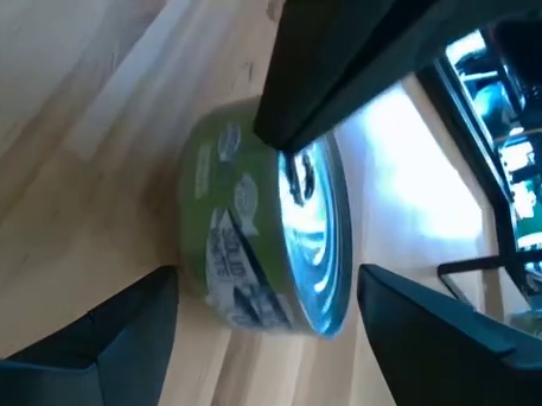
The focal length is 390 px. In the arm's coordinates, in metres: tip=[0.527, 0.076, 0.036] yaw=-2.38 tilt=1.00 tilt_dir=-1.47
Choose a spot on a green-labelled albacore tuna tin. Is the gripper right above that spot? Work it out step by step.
Green-labelled albacore tuna tin: at (266, 220)
Going straight down, the gripper lands at: (276, 281)
Gap right in the image ≈ -0.017 m
Gap up in the image ≈ 0.012 m
Image right, in the arm's axes = (cos(yaw), sin(yaw)) = (cos(-2.38), sin(-2.38)) = (-0.724, -0.690)
Image up, in the arm's axes = (-sin(yaw), cos(yaw)) = (0.690, -0.724)
Move = gap right * image right + gap up * image up = -0.017 * (-0.724, -0.690) + 0.012 * (0.690, -0.724) = (0.021, 0.003) m
Goal = tip + move = (0.527, 0.076) + (0.021, 0.003) = (0.548, 0.079) m
Length of the move = sqrt(0.021^2 + 0.003^2) = 0.021 m
Lined up (within 0.02 m)? 0.021 >= 0.02, so no
